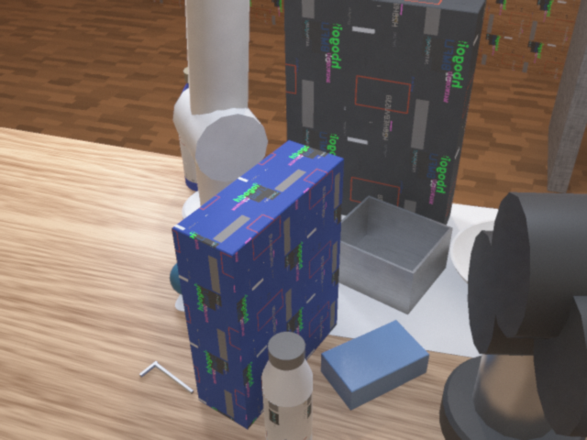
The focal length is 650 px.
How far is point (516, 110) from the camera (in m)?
2.75
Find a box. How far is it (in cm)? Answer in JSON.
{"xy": [373, 364], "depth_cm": 62.9}
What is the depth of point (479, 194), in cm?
225.8
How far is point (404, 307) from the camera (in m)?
0.72
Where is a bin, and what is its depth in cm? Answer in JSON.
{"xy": [396, 246], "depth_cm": 81.1}
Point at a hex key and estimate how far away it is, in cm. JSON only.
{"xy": [167, 374], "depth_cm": 65.6}
